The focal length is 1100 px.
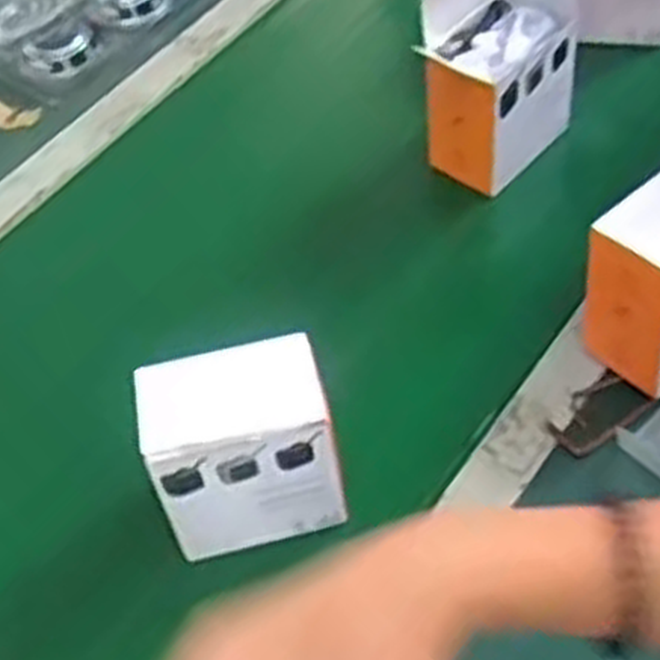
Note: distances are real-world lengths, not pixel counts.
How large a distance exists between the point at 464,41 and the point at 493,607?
52.7 centimetres

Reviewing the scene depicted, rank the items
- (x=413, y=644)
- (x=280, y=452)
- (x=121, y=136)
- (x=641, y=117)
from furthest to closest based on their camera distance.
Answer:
(x=641, y=117) > (x=121, y=136) > (x=280, y=452) > (x=413, y=644)

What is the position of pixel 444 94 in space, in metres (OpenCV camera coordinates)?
(0.083, -0.171, 0.788)

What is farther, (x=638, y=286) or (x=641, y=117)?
(x=641, y=117)

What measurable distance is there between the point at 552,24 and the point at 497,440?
0.305m

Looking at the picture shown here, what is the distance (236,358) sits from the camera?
0.613 metres

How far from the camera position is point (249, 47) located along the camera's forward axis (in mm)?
917

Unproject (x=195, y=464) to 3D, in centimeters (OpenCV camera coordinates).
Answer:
(-7.1, 7.1, 59.0)

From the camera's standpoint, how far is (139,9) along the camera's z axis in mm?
979

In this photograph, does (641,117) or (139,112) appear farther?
(641,117)

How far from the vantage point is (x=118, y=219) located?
876 mm

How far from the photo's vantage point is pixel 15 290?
857 mm

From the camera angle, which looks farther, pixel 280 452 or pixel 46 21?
pixel 46 21

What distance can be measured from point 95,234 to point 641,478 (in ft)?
1.511

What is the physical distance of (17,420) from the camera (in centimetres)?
86.9

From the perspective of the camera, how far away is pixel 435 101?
80.1cm

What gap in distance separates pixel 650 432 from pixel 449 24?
1.026ft

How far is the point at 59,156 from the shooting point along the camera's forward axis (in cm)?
87.5

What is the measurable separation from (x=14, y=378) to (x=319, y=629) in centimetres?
59.0

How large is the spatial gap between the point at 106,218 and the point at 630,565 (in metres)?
0.631

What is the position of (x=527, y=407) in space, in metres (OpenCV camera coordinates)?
(0.126, 0.049, 0.694)

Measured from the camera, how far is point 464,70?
0.731m

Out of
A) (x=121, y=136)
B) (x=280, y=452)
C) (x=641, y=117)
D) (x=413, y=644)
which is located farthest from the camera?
(x=641, y=117)
